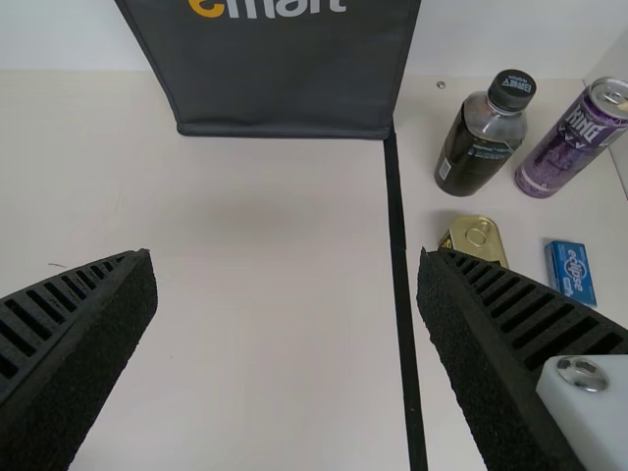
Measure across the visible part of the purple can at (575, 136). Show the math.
Physical size ≈ 5.4 cm
Edges: (557, 121), (597, 155)
Apparent size = √((597 − 557)² + (155 − 121)²) = 52 px
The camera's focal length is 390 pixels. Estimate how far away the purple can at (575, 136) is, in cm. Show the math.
Distance from the camera = focal length × physical size / apparent size = 390 × 5.4 / 52 = 40.5 cm
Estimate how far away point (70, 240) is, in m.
0.471
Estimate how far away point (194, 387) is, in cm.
40.4
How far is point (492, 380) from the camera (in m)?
0.070
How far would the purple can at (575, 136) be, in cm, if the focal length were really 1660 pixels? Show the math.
Distance from the camera = focal length × physical size / apparent size = 1660 × 5.4 / 52 = 172.4 cm
